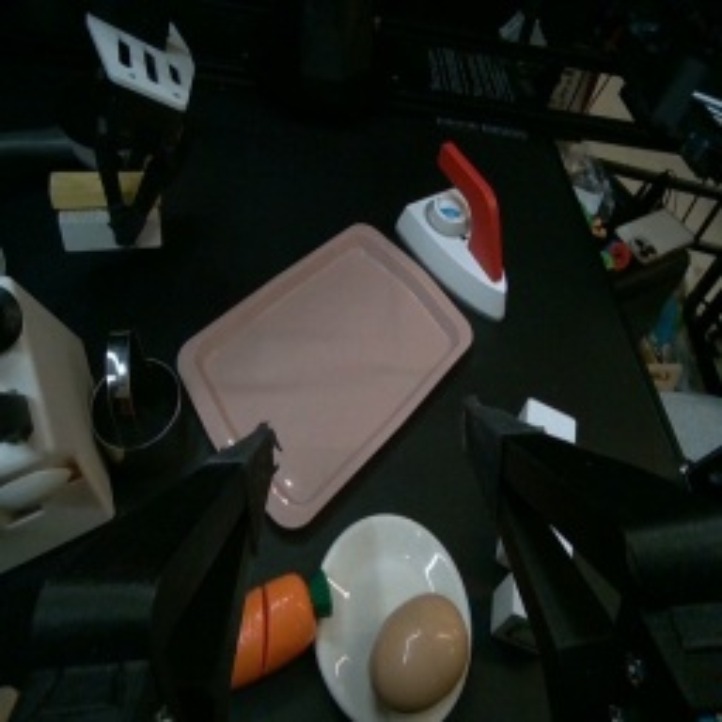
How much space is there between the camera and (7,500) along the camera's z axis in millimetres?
234

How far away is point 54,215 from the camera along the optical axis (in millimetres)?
455

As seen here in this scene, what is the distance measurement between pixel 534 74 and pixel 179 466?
0.701 m

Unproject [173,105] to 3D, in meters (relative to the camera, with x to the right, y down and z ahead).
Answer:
(-0.136, -0.140, 0.316)

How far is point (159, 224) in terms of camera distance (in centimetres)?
44.2

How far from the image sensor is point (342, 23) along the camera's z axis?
535 millimetres

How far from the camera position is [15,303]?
24.8cm

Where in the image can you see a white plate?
(353,579)

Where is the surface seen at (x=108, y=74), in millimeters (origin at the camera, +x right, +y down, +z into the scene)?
(-170, -145, 292)

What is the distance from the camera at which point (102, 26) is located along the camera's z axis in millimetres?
291

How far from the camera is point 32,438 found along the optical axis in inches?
9.27

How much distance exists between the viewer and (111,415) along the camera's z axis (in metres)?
0.320
